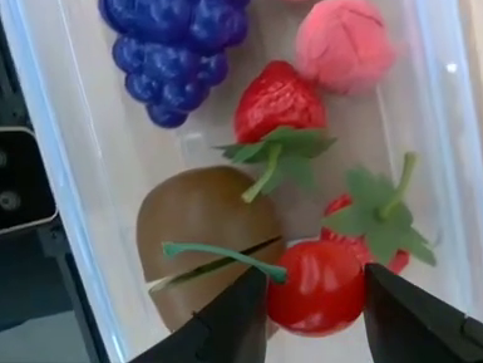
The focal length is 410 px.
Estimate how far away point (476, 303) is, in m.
0.15
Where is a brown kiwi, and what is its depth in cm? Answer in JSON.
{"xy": [205, 230], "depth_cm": 13.2}
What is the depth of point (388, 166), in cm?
15.1
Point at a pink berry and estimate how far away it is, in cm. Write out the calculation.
Location: (345, 44)
Endpoints: (295, 44), (392, 44)
Apparent size = 392 - 295 = 97 px
True size ≈ 2.9 cm
Depth = focal length * true size / apparent size = 410 * 2.9 / 97 = 12.3 cm
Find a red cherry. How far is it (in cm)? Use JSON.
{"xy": [318, 285], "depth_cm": 9.8}
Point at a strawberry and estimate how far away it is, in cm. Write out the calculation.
Location: (280, 103)
Endpoints: (249, 201), (306, 82)
Apparent size = sqrt((306 - 249)^2 + (201 - 82)^2) = 132 px
True size ≈ 4.2 cm
Depth = focal length * true size / apparent size = 410 * 4.2 / 132 = 13.0 cm
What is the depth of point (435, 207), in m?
0.15
